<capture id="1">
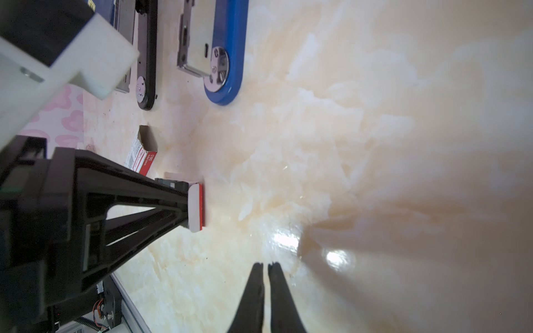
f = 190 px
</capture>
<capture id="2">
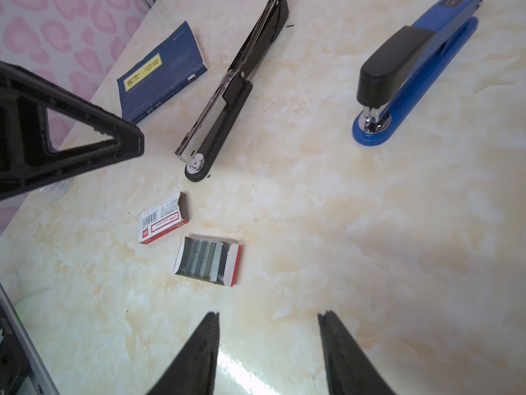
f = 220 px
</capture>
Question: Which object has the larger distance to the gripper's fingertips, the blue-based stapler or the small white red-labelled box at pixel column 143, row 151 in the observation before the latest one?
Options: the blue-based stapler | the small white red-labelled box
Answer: the small white red-labelled box

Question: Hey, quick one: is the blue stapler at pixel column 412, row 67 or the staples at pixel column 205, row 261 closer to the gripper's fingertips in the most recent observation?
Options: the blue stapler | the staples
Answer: the staples

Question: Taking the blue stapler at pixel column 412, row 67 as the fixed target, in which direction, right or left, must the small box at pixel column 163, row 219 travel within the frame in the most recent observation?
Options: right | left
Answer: right

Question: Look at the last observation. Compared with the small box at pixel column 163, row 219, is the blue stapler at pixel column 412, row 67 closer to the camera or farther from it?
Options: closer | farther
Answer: closer

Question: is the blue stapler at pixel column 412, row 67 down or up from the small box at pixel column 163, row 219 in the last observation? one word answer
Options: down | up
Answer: up

